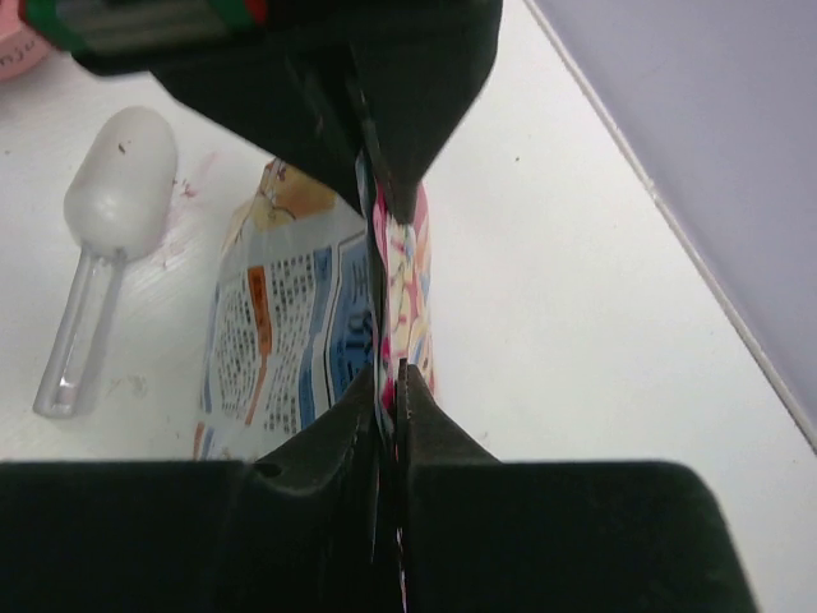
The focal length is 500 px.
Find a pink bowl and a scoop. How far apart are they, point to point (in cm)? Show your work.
Pink bowl: at (23, 47), depth ≈ 32.8 cm
Scoop: at (118, 197), depth ≈ 33.6 cm
Gap across the image ≈ 11.3 cm
Depth gap = 33.6 - 32.8 = 0.8 cm
Straight-line distance = √(gap across the image² + depth gap²) = √(11.3² + 0.8²) = 11.3 cm
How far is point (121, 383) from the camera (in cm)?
35.3
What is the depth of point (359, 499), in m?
0.09
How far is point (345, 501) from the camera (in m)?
0.08
